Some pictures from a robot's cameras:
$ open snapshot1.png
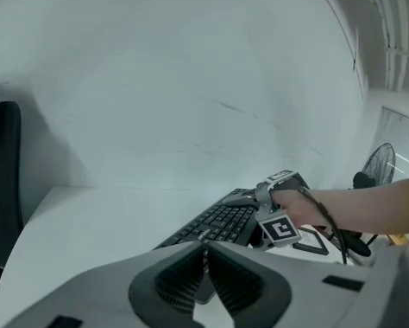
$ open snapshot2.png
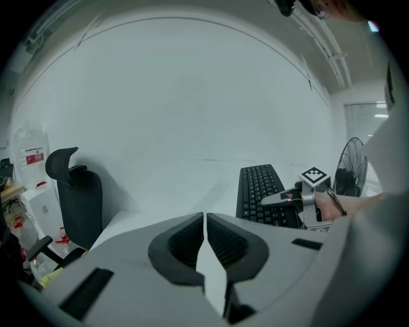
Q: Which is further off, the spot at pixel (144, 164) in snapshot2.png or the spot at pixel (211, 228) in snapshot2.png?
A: spot at pixel (144, 164) in snapshot2.png
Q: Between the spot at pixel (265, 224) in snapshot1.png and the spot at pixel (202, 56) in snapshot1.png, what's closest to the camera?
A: spot at pixel (265, 224) in snapshot1.png
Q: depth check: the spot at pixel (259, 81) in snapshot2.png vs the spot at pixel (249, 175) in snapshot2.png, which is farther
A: spot at pixel (259, 81) in snapshot2.png
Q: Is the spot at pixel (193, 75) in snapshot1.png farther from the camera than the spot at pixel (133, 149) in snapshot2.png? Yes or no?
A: no
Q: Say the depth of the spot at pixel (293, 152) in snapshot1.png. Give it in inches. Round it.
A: 25
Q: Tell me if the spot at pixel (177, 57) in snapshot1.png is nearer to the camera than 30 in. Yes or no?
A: yes
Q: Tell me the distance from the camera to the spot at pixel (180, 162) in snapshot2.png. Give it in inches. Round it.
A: 18
